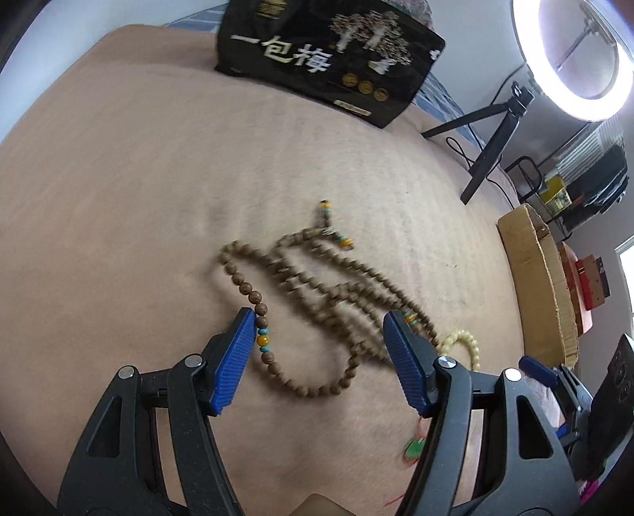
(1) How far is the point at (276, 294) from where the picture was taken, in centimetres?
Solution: 13.3cm
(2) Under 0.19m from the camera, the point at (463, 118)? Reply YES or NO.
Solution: NO
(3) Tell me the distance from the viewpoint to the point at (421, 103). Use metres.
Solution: 0.485m
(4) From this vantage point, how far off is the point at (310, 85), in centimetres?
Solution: 23.1cm
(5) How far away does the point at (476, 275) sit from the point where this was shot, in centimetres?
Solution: 22.7cm
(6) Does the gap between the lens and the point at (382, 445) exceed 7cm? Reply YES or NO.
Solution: YES
